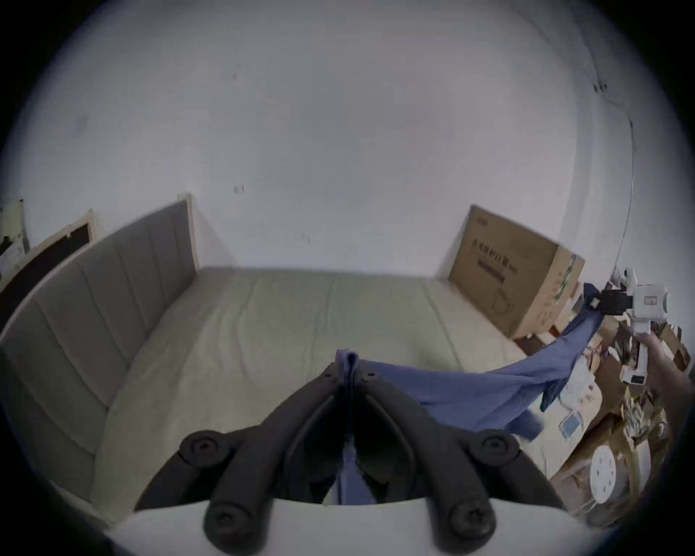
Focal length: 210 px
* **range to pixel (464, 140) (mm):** 833
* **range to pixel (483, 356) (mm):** 646
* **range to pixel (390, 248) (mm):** 1088
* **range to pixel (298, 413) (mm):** 64
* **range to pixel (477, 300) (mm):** 1000
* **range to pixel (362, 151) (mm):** 821
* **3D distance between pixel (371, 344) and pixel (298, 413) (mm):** 618
